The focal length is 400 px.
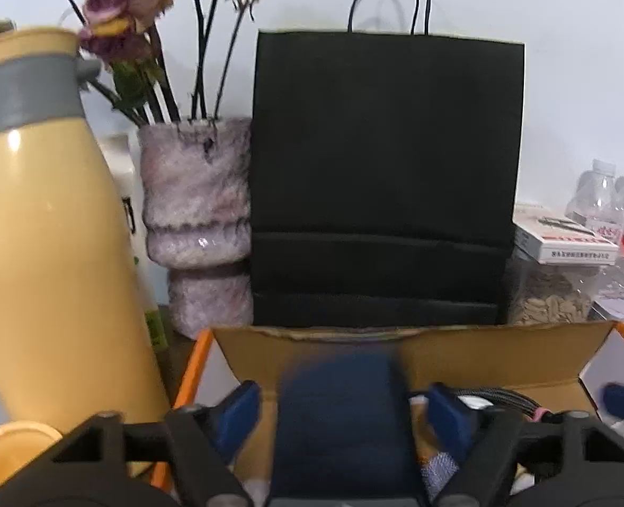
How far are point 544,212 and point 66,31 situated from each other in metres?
0.48

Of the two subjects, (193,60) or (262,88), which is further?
(193,60)

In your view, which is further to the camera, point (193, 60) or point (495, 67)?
point (193, 60)

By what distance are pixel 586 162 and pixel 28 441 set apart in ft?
2.09

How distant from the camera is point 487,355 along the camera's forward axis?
26.6cm

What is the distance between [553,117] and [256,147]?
36.2cm

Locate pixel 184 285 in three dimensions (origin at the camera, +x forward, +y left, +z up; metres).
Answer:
(0.412, 0.139, -0.032)

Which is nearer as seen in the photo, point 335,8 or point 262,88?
point 262,88

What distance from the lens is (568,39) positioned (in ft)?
1.21

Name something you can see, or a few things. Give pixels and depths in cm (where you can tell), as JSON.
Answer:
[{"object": "black paper bag", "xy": [386, 179], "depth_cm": 35.4}, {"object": "yellow thermos jug", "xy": [42, 258], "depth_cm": 18.5}, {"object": "yellow cup", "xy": [0, 454]}, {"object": "open cardboard box", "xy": [450, 359], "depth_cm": 26.8}]

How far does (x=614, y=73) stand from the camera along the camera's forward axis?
36.8 centimetres

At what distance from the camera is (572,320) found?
1.181ft

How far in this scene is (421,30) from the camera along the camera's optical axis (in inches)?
15.63

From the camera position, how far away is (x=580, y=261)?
0.996ft

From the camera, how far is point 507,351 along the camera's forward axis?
0.866ft

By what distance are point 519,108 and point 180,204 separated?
32.7 centimetres

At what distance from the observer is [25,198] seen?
17.7 centimetres

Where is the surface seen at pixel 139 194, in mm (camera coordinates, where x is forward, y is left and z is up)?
(364, 172, 62)
